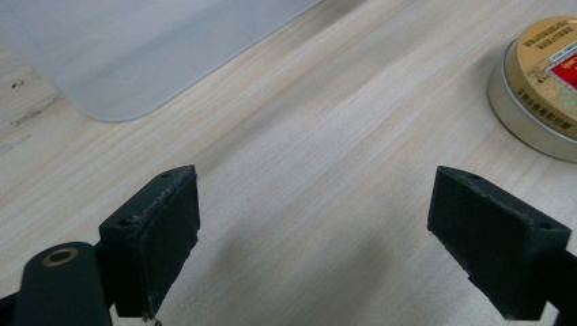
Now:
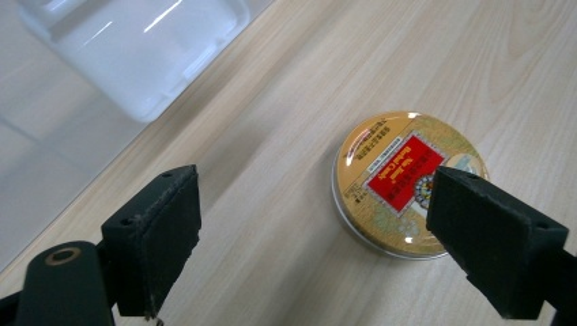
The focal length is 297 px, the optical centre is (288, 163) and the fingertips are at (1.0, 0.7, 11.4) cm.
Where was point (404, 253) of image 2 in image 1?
out of view
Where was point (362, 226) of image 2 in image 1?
[547, 101]
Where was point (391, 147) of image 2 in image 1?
[573, 45]
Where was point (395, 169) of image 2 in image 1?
out of view
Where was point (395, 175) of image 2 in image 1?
out of view
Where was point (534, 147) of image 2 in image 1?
out of view
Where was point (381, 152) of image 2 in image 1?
[564, 47]
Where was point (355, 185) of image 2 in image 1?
[537, 68]
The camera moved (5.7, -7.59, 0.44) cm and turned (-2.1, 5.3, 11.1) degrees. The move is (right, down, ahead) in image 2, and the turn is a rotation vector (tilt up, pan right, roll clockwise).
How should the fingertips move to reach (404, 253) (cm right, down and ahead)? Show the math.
Match in image 1: out of view, so can't triangulate
Depth by eye ≈ 12.2 cm
Right of the camera = (x − centre x) × depth ÷ focal length = (404 − 288) × 12.2 ÷ 297 = 4.8 cm
Down from the camera = (y − centre y) × depth ÷ focal length = (253 − 163) × 12.2 ÷ 297 = 3.7 cm
Offset = (right, down, depth) − fingertips = (4.8, 3.7, 12.2) − (1.0, 0.7, 11.4) = (3.8, 3.0, 0.8) cm
Would closing now pinch that exact spot? no
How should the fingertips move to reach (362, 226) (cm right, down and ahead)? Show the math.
Match in image 1: (547, 101)
Lens distortion: small
Corrected for the turn = (547, 101) rotated by (2.1, -5.3, -11.1) degrees = (488, 51)
Disparity in y = 51 − 226 = -175 px
Pixels from centre = 51 − 163 = -112 px
Depth = (focal length × move down − pixels from centre × move ahead) ÷ disparity = (297 × (-7.59) − (-112) × 0.44) ÷ (-175) = (-2254.23 − (-49.28)) ÷ (-175) = -2204.95 ÷ (-175) = 12.6 cm
Right of the camera = (x − centre x) × depth ÷ focal length = (362 − 288) × 12.6 ÷ 297 = 3.1 cm
Down from the camera = (y − centre y) × depth ÷ focal length = (226 − 163) × 12.6 ÷ 297 = 2.7 cm
Offset = (right, down, depth) − fingertips = (3.1, 2.7, 12.6) − (1.0, 0.7, 11.4) = (2.1, 2.0, 1.2) cm
Would closing now pinch that exact spot? no
